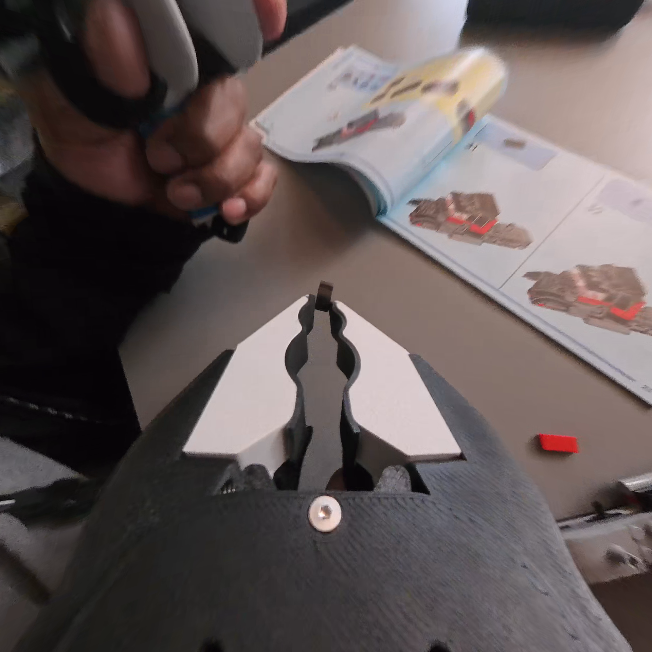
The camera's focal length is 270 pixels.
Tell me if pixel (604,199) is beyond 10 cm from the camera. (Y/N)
Y
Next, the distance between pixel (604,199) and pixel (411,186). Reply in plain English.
Looks like 12.7 cm.
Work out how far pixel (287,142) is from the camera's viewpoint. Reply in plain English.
Depth: 25.2 cm.
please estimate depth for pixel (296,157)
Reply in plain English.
The depth is 23.7 cm.
